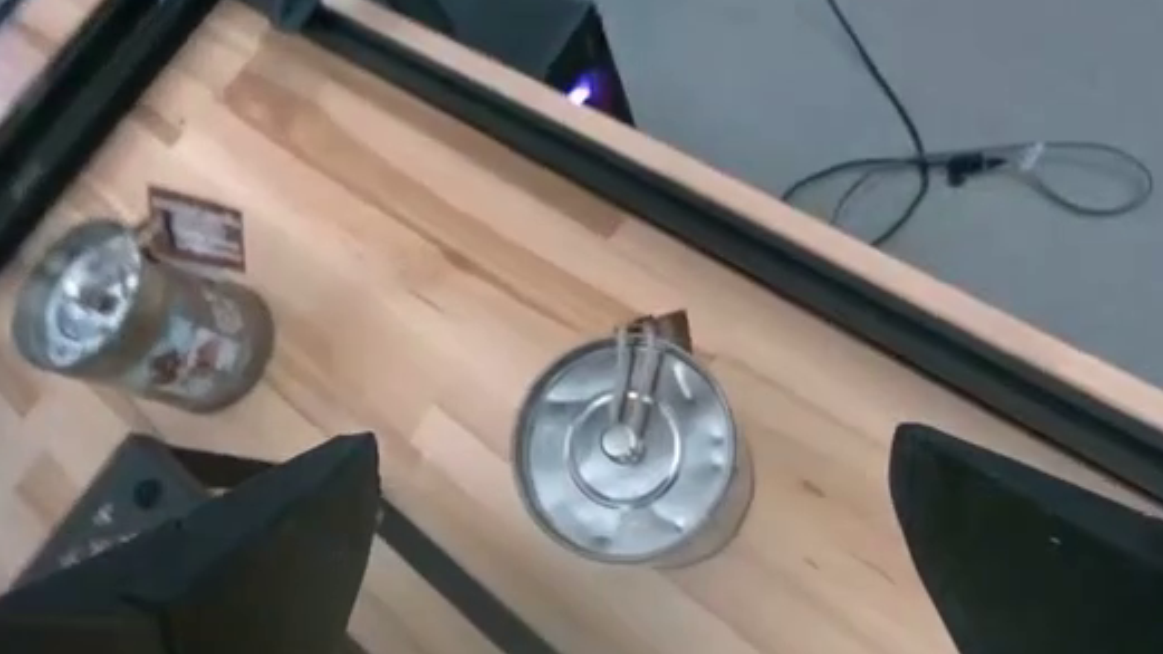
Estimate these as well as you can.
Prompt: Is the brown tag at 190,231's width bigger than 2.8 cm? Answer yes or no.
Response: yes

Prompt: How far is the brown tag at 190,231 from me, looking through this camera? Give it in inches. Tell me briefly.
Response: The distance from the camera to the brown tag at 190,231 is 13.7 in.

